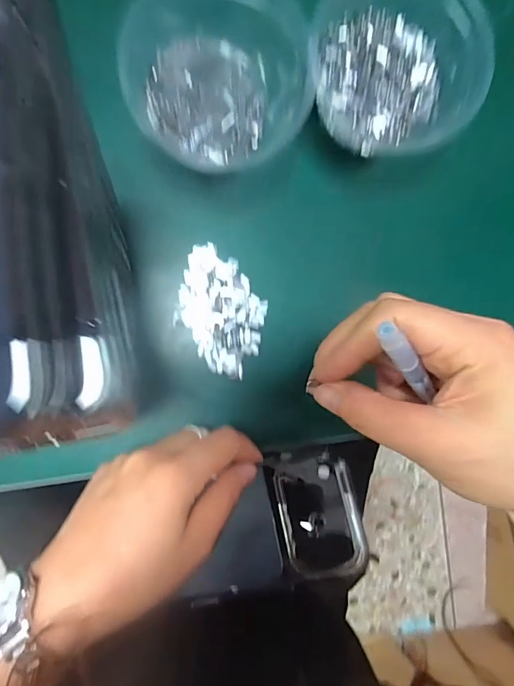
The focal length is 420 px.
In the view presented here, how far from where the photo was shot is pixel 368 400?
0.190 m

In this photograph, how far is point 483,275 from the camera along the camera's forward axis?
503 mm

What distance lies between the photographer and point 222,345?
11.51 inches

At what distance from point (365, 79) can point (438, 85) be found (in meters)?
0.051

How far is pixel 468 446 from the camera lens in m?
0.172

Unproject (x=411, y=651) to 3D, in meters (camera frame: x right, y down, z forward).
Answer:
(0.409, 0.820, 1.064)

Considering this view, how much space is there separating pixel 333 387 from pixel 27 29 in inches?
8.04

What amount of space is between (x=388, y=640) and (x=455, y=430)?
1.232 meters

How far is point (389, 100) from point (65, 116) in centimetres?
21.2

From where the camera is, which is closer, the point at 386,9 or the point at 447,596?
the point at 386,9

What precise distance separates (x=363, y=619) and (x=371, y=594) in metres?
0.070

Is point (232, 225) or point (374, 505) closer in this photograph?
point (232, 225)

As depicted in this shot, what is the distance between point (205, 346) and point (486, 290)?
1.208 feet

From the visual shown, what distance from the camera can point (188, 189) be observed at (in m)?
0.285

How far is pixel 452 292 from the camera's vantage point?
1.737ft

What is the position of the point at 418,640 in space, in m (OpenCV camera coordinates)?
(0.424, 0.785, 1.061)

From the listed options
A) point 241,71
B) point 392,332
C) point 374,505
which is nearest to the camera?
point 392,332

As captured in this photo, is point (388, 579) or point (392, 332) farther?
point (388, 579)

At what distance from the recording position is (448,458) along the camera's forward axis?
0.578 ft

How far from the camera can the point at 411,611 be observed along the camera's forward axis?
1.110 meters

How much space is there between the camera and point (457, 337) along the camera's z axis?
6.85 inches

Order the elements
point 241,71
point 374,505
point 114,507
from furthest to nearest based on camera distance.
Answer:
1. point 374,505
2. point 241,71
3. point 114,507

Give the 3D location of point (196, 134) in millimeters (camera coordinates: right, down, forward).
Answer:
(-40, -133, 282)
